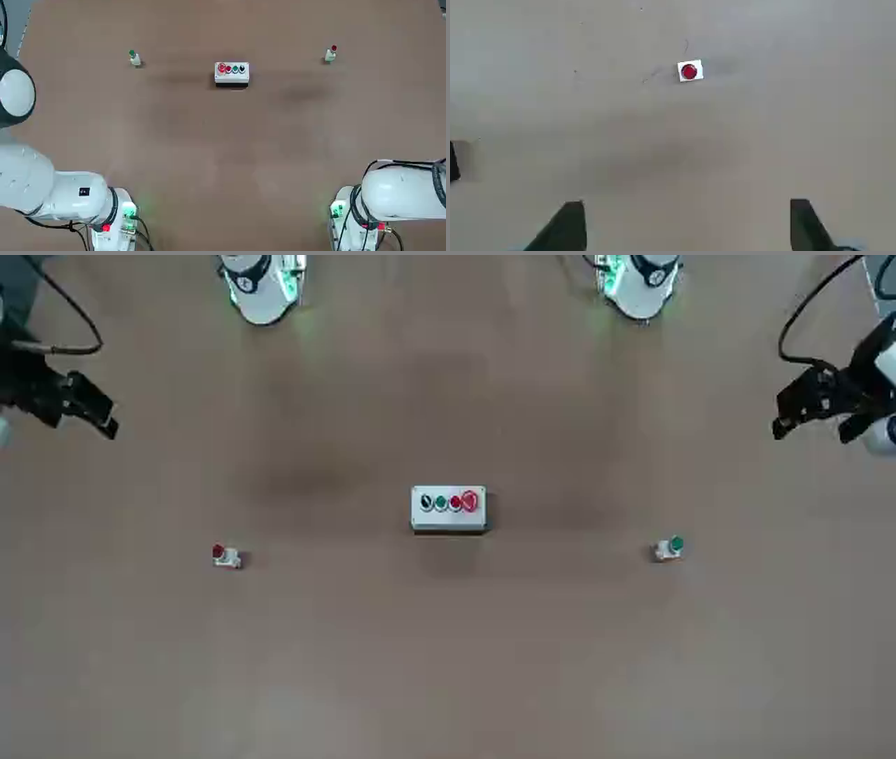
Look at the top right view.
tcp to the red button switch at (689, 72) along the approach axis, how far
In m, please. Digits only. 0.365
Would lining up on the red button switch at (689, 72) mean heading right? No.
